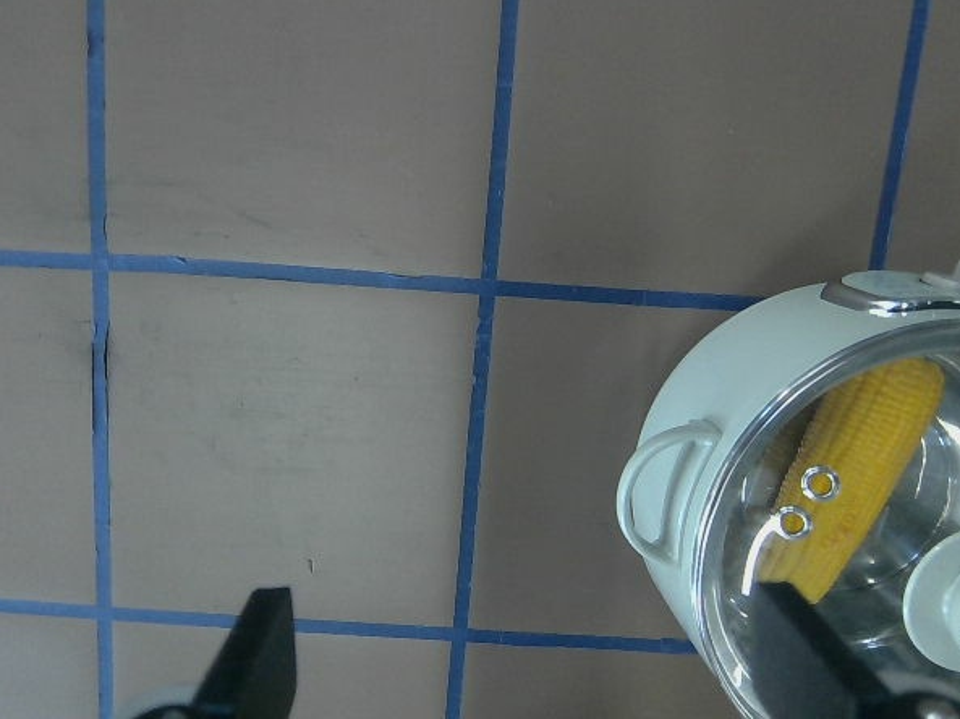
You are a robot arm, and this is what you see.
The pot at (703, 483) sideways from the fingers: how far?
Right: 10.3cm.
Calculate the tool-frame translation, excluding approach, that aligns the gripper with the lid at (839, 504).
Right: 19.0cm; down: 5.8cm.
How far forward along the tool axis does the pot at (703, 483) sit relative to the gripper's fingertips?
18.8cm.
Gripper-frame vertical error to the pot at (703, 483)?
Down: 3.3cm.
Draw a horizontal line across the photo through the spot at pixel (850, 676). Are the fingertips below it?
No.
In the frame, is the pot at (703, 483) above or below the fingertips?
Above.
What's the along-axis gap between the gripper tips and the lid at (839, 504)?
23.1cm.
